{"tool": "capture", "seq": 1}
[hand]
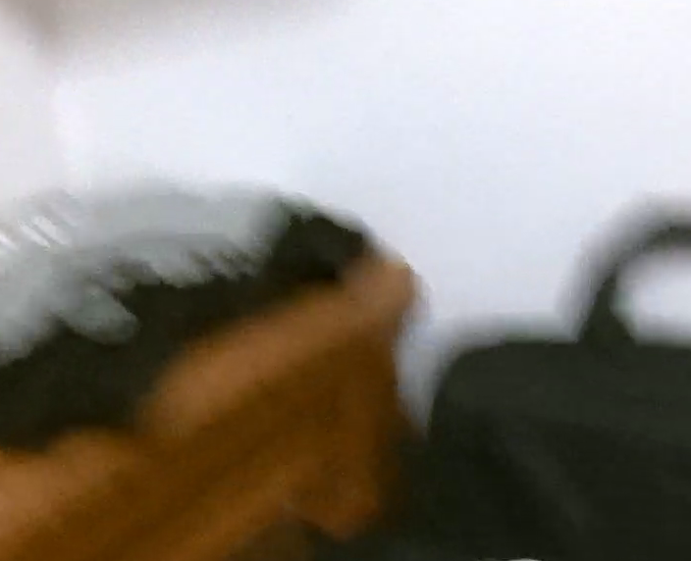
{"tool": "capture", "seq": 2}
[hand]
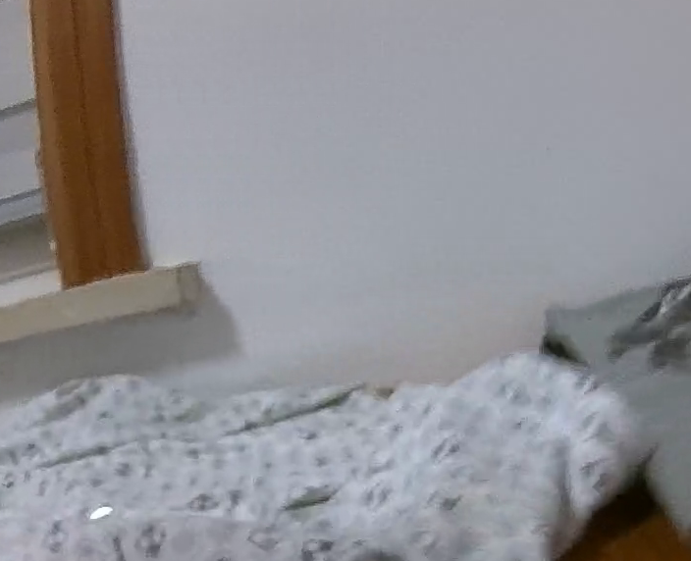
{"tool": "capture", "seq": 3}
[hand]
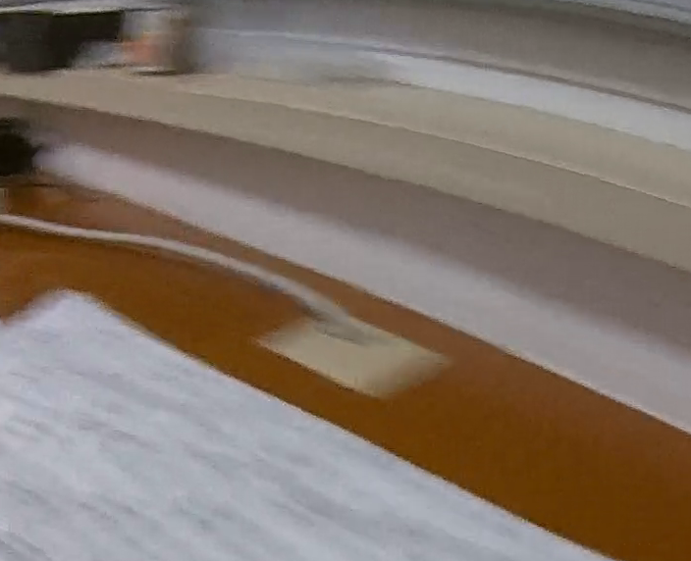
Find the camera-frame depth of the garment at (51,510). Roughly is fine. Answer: The garment at (51,510) sits about 23cm away.
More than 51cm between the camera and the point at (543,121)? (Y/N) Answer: N.
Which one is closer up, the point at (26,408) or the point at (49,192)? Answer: The point at (26,408) is in front.
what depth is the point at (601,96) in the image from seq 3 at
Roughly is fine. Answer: Roughly 41cm from the viewpoint.
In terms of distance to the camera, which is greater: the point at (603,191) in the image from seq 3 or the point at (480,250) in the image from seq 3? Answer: The point at (480,250) in the image from seq 3, it's more distant.
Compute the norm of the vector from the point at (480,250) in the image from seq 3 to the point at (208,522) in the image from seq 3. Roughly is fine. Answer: Roughly 23cm in a straight line.
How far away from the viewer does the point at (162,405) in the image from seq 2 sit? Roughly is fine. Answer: It's 51cm away.
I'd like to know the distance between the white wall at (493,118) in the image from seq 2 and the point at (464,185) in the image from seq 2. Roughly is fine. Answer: My estimate is 5cm.
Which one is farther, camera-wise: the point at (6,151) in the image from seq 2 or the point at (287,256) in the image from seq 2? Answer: The point at (6,151) in the image from seq 2 sits farther back.
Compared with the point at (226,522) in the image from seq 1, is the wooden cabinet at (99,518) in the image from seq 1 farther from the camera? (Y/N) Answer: N.
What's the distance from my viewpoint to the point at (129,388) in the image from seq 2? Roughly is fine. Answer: Maybe 53cm.
